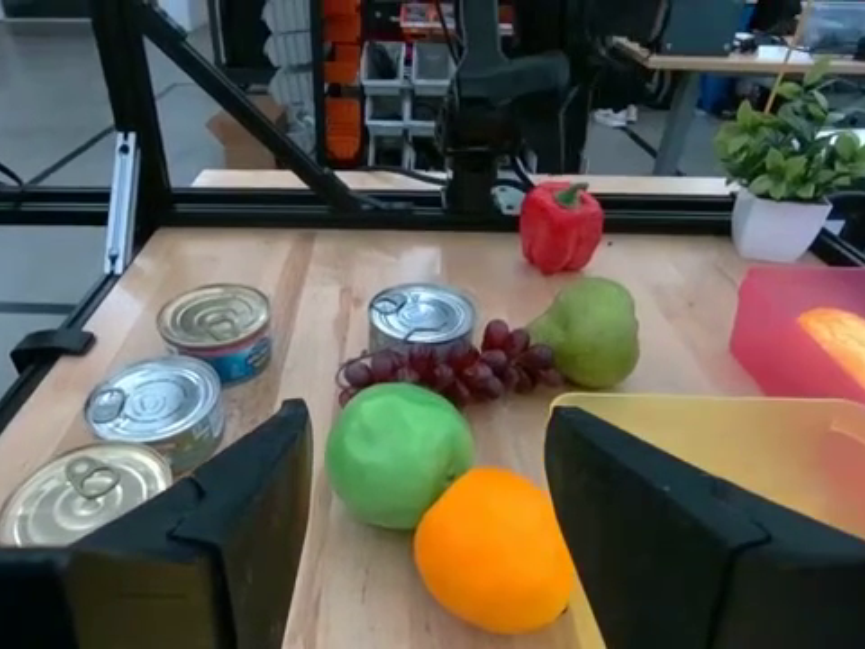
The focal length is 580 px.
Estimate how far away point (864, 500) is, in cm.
32.3
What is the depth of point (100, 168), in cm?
287.9
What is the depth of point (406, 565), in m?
0.316
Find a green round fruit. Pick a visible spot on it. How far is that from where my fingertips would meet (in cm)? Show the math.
Where the fingertips would meet: pixel (427, 426), depth ≈ 10.9 cm
Green round fruit: pixel (397, 449), depth ≈ 30.0 cm
Ahead = object depth - fingertip depth = 30.0 - 10.9 = 19.1 cm
Right of the fingertips ≈ 0.3 cm
Down from the fingertips ≈ 4.5 cm
Straight-line distance = sqrt(ahead^2 + right^2 + down^2) = sqrt(19.1^2 + 0.3^2 + 4.5^2) = 19.6 cm
